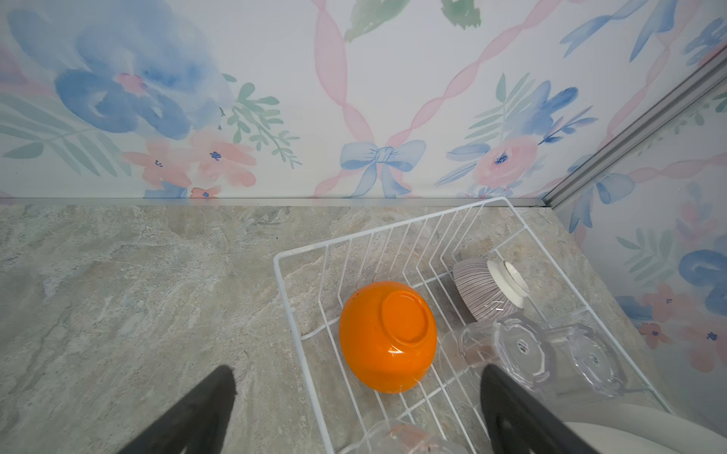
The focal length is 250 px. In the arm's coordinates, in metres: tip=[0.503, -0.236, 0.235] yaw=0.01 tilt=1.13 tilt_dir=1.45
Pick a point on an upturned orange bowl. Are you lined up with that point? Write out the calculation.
Upturned orange bowl: pixel (387, 335)
Going straight down, the gripper lands at: (298, 418)
Error right in the image ≈ 0.074 m
Error up in the image ≈ 0.062 m
Image right, in the arm's axes = (cos(yaw), sin(yaw)) = (cos(0.01), sin(0.01)) = (1.000, 0.010)
Image up, in the arm's axes = (-sin(yaw), cos(yaw)) = (-0.010, 1.000)
Move = error right × image right + error up × image up = 0.074 × (1.000, 0.010) + 0.062 × (-0.010, 1.000) = (0.073, 0.063) m
Target = tip + move = (0.503, -0.236) + (0.073, 0.063) = (0.576, -0.173) m
Length of the move = √(0.073² + 0.063²) = 0.096 m
Lined up (within 0.02 m)? 0.096 ≥ 0.02, so no
